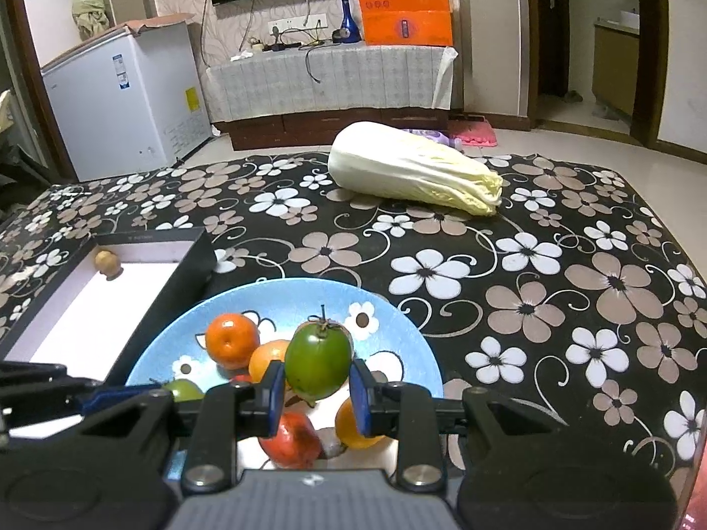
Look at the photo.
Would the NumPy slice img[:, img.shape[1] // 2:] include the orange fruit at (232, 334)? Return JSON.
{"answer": "no"}
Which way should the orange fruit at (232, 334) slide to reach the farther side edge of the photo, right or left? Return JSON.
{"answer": "right"}
